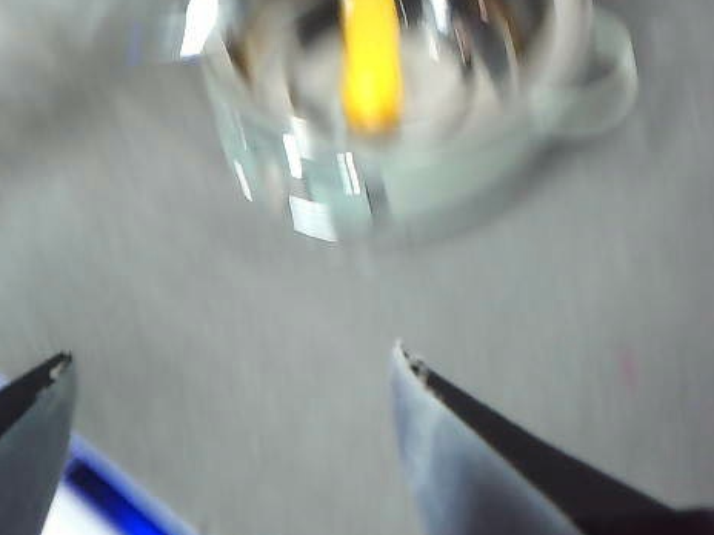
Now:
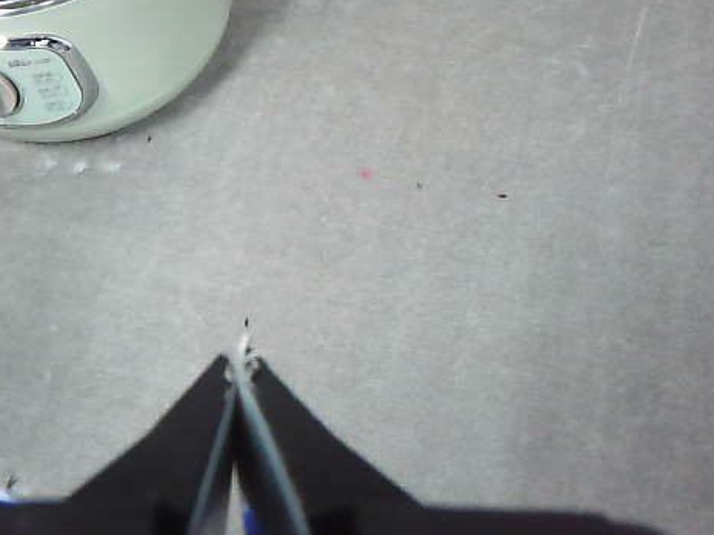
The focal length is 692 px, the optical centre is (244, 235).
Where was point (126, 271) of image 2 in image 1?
[354, 385]
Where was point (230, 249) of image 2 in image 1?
hidden
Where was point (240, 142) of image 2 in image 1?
[506, 288]
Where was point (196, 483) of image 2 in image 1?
on the gripper
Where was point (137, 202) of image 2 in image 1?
[383, 315]
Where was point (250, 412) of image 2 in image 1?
on the gripper
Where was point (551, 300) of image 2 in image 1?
out of view
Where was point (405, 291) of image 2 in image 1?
hidden
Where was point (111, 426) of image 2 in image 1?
out of view
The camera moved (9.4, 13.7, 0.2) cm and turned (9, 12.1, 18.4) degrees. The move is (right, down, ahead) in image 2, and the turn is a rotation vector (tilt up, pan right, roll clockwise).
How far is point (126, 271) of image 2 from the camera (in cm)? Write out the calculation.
Match in image 1: (354, 385)
Lens distortion: small
Without the rotation = (354, 385) rotated by (-9, -12.1, -18.4) degrees = (271, 477)
Parallax in y = 477 - 271 = 206 px
Pixels from centre = 477 - 235 = 242 px
Depth = (focal length * move down - pixels from centre * move ahead) / parallax = (692 * 13.7 - 242 * 0.2) / 206 = (9480.4 - 48.4) / 206 = 9432 / 206 = 45.8 cm
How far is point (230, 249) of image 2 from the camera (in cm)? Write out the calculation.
Match in image 1: hidden, so can't triangulate
Depth by eye ≈ 45.3 cm
